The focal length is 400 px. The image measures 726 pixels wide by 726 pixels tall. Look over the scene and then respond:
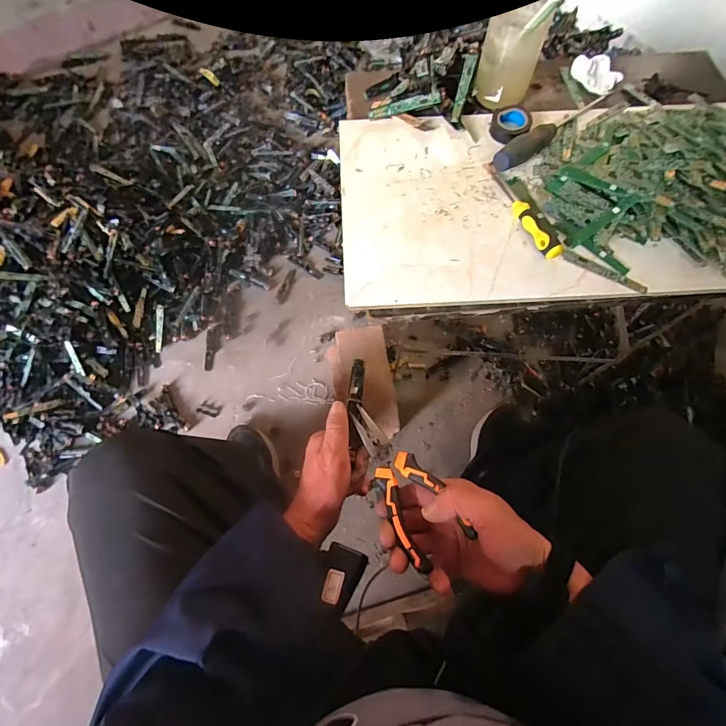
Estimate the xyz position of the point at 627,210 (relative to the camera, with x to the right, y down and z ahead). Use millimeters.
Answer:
(303, -175, 457)

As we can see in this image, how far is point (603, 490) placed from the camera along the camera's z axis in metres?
0.38

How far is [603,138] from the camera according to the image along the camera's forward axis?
493 millimetres

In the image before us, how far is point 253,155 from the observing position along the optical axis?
3.358ft

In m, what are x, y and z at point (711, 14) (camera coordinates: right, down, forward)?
(0.779, -0.778, 0.890)

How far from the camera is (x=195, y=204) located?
3.111 ft

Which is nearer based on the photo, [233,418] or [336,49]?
[233,418]

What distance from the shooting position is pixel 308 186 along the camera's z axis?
100.4 cm

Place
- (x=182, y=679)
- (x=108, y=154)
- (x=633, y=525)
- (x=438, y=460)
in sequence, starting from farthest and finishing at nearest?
1. (x=108, y=154)
2. (x=438, y=460)
3. (x=633, y=525)
4. (x=182, y=679)

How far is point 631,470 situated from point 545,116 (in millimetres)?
458

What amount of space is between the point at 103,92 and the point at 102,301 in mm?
693

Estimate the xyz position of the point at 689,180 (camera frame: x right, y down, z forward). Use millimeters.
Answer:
(369, -205, 450)

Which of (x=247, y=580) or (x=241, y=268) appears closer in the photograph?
(x=247, y=580)

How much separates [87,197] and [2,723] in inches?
37.25

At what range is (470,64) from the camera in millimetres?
525

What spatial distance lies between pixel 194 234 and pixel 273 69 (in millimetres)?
588

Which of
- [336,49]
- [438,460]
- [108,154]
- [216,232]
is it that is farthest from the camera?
[336,49]

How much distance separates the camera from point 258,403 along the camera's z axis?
0.85m

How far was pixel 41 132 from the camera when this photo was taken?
1061 millimetres

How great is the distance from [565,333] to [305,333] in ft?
1.90

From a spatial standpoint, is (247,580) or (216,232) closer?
(247,580)

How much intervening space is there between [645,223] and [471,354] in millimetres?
450

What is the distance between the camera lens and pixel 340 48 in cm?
115.4
